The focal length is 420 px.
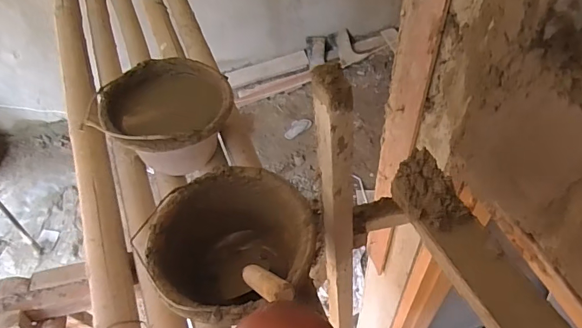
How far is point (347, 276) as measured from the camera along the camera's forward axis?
2.679ft

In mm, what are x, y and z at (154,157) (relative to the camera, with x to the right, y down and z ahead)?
(-285, -13, 880)

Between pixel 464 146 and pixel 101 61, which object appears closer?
pixel 464 146

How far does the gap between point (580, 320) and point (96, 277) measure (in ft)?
2.468

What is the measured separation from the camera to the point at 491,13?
0.539 m

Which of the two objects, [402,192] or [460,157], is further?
[460,157]

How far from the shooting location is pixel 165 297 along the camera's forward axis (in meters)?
0.581

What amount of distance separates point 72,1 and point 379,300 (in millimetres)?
1470

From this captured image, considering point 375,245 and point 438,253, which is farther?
point 375,245

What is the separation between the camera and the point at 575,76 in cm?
47.7

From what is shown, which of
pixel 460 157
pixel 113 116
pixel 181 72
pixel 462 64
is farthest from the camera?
pixel 181 72

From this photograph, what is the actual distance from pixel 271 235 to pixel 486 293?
41.8cm

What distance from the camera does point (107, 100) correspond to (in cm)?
83.2

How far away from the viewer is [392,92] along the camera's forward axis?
85.0 centimetres

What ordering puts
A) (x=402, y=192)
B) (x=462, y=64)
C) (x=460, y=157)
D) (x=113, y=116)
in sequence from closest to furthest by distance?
(x=402, y=192) → (x=462, y=64) → (x=460, y=157) → (x=113, y=116)

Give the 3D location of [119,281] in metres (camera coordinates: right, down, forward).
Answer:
(-0.306, 0.210, 0.752)

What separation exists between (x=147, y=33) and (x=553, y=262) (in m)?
1.210

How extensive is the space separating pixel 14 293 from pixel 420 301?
0.985 meters

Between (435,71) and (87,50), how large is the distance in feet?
3.403

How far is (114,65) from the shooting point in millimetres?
1228

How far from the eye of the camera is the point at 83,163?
91.1 centimetres

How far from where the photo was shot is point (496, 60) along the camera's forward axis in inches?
21.71

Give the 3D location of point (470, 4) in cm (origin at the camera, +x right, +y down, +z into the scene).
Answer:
(24.4, -21.8, 57.2)
